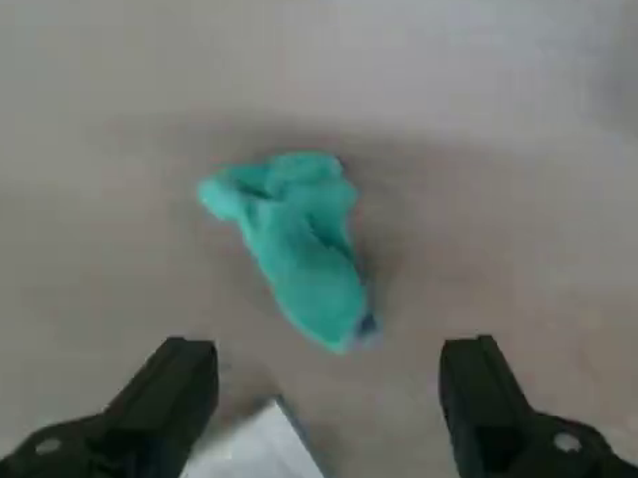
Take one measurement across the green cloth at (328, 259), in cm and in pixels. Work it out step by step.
Physical size ≈ 13.8 cm
Opposite edges: (257, 164), (372, 318)
Size in pixels = √((372 - 257)² + (318 - 164)²) = 192 px
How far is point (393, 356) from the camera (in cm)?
38.9
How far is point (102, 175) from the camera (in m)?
0.370
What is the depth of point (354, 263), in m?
0.367
